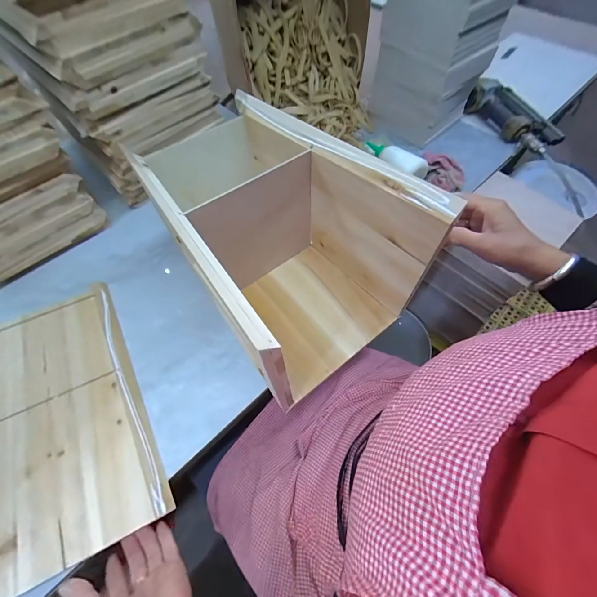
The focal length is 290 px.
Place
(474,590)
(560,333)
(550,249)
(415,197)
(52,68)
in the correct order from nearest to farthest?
(474,590), (560,333), (415,197), (550,249), (52,68)

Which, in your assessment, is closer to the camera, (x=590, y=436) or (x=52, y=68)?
(x=590, y=436)

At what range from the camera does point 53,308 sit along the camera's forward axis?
478 millimetres

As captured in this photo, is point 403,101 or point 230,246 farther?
point 403,101

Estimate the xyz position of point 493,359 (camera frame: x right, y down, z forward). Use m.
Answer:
(0.141, 0.044, 0.211)

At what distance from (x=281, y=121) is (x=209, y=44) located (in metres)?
0.707

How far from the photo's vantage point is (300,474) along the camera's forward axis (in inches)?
17.34

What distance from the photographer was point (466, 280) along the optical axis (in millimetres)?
634

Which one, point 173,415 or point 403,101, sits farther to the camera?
point 403,101

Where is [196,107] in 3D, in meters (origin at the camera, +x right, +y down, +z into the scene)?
(-0.190, -0.357, 0.547)

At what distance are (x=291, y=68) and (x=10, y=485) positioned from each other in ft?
2.999

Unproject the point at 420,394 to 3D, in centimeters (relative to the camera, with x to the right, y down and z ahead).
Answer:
(9.4, 7.4, 22.6)

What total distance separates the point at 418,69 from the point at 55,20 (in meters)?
0.593

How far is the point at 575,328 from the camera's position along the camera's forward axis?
0.204 m

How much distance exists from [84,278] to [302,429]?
47.7 centimetres

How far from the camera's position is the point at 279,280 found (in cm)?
50.1

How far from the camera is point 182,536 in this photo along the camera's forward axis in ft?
2.982

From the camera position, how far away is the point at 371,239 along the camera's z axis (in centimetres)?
39.6

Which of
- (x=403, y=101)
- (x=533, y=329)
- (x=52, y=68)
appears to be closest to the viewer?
(x=533, y=329)

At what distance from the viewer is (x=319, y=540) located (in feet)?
1.150

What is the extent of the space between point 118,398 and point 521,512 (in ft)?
1.479

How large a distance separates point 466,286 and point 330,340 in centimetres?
38.6

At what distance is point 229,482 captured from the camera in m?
0.475
